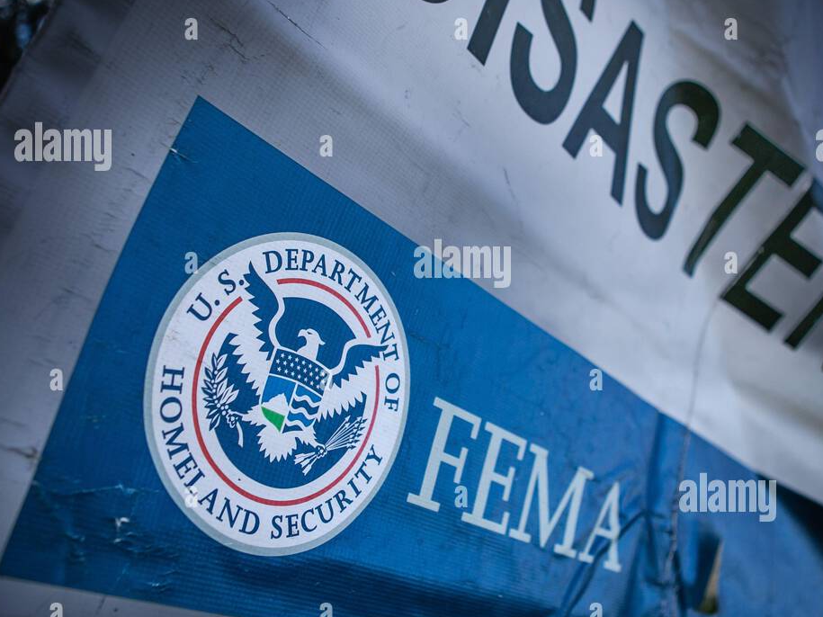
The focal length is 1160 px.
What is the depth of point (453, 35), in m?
0.98
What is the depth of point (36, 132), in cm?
77.3
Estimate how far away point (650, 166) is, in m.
1.15
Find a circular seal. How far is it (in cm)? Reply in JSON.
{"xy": [276, 392], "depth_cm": 87.4}
